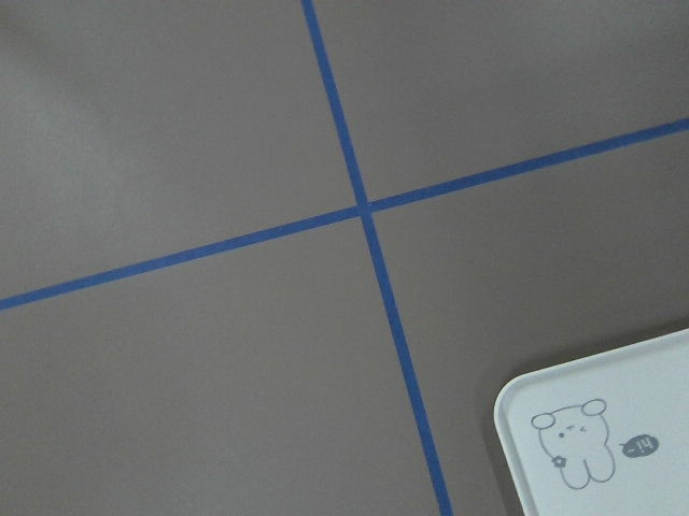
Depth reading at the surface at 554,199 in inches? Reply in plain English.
Somewhere near 16.6in.
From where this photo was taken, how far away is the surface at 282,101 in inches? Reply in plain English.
18.0in, roughly.
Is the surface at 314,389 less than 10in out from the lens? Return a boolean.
false
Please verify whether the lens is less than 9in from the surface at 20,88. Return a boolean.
false
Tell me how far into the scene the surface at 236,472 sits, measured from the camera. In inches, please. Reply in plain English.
About 16.8in from the camera.
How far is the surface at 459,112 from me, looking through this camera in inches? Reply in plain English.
Close to 17.3in.
